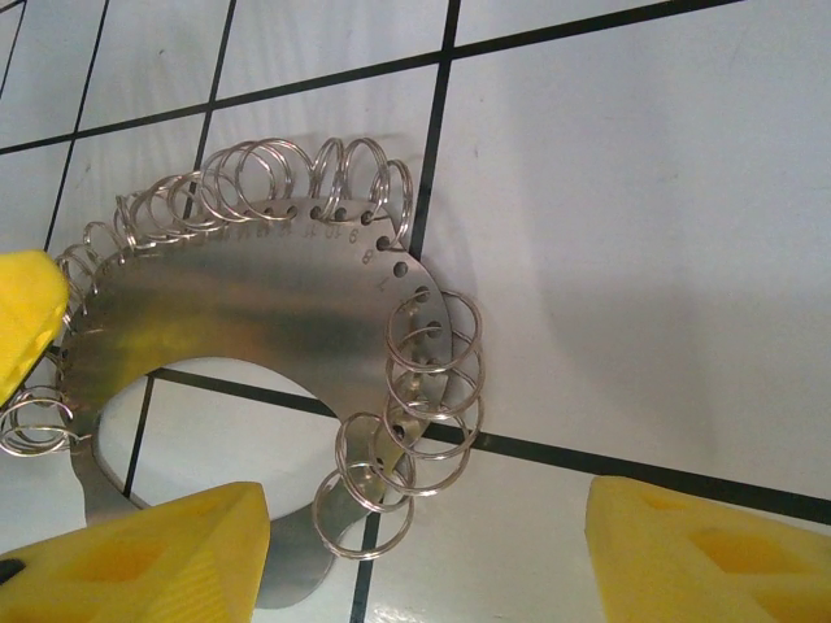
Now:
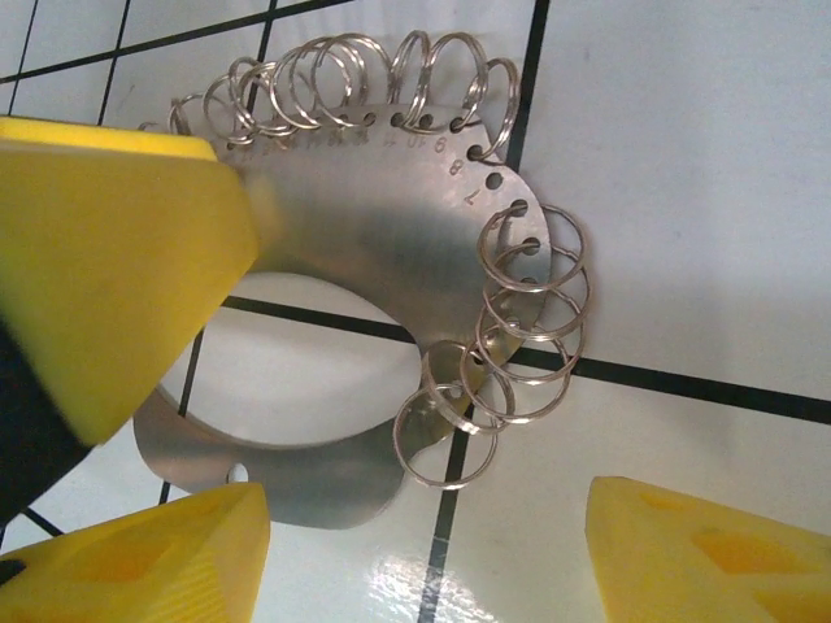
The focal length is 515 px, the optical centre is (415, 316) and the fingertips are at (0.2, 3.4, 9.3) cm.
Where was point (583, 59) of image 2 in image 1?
[473, 154]
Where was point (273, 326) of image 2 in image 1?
[213, 404]
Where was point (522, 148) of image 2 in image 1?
[423, 237]
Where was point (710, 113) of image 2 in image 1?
[576, 207]
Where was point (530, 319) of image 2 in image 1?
[437, 398]
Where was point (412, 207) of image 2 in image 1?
[330, 293]
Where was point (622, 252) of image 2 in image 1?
[510, 332]
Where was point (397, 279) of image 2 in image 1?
[319, 361]
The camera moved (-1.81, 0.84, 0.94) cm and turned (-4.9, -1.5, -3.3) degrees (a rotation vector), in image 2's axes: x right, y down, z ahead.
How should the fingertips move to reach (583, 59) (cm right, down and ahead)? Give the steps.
Same point in image 1: (473, 154)
Lens distortion: small
Without the rotation = (473, 154) rotated by (4.9, 1.5, 3.3) degrees = (500, 108)
Disparity in x = 500 - 583 = -83 px
Pixels from centre = 500 - 415 = 85 px
Depth = (focal length * move right - pixels from centre * move ahead) / disparity = (515 * (-1.81) - 85 * 0.94) / (-83) = (-932.15 - 79.9) / (-83) = -1012.05 / (-83) = 12.2 cm
Right of the camera = (x - centre x) * depth / focal length = (583 - 415) * 12.2 / 515 = 4.0 cm
Down from the camera = (y - centre y) * depth / focal length = (59 - 316) * 12.2 / 515 = -6.1 cm
Offset = (right, down, depth) - fingertips = (4.0, -6.1, 12.2) - (0.2, 3.4, 9.3) = (3.8, -9.5, 2.9) cm
Between the fingers? no
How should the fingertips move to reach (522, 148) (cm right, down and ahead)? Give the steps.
Same point in image 1: (423, 237)
Lens distortion: small
Without the rotation = (423, 237) rotated by (4.9, 1.5, 3.3) degrees = (443, 192)
Disparity in x = 443 - 522 = -79 px
Pixels from centre = 443 - 415 = 28 px
Depth = (focal length * move right - pixels from centre * move ahead) / disparity = (515 * (-1.81) - 28 * 0.94) / (-79) = (-932.15 - 26.32) / (-79) = -958.47 / (-79) = 12.1 cm
Right of the camera = (x - centre x) * depth / focal length = (522 - 415) * 12.1 / 515 = 2.5 cm
Down from the camera = (y - centre y) * depth / focal length = (148 - 316) * 12.1 / 515 = -3.9 cm
Offset = (right, down, depth) - fingertips = (2.5, -3.9, 12.1) - (0.2, 3.4, 9.3) = (2.3, -7.3, 2.8) cm
Between the fingers? no
